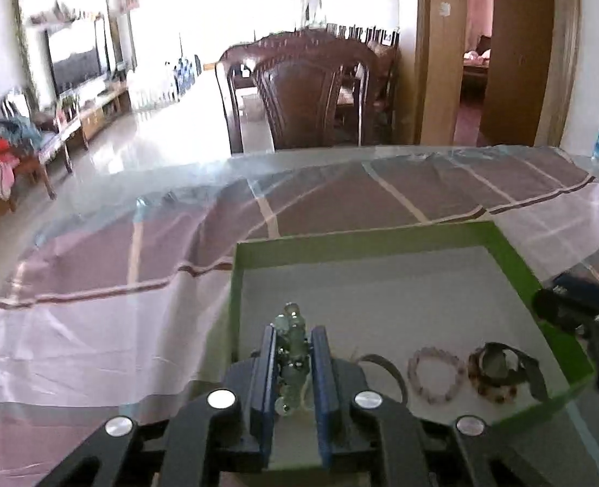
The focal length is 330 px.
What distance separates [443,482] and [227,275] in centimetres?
33.4

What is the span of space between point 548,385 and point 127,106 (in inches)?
200.65

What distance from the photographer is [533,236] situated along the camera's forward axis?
1.368ft

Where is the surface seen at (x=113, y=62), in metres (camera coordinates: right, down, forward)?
(-2.880, -2.845, 4.059)

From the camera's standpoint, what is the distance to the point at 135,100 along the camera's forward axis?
13.215 ft

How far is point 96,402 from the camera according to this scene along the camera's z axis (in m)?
0.24

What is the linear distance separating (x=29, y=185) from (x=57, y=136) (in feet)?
1.93

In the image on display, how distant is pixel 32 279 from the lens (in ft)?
1.21

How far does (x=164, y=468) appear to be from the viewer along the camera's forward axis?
5.1 cm

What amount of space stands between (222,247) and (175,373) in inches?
7.20

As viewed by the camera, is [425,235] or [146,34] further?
[146,34]

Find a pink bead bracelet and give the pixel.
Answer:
(436, 368)

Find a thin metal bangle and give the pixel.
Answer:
[381, 363]

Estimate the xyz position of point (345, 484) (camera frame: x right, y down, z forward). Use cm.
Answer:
(3.5, 17.6, 19.7)

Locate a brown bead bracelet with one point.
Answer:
(504, 371)

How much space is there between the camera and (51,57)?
8.490ft

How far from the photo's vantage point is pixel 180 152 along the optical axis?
2685 millimetres

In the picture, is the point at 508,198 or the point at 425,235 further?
the point at 508,198

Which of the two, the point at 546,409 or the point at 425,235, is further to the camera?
the point at 425,235

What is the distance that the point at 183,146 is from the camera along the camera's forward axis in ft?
9.18
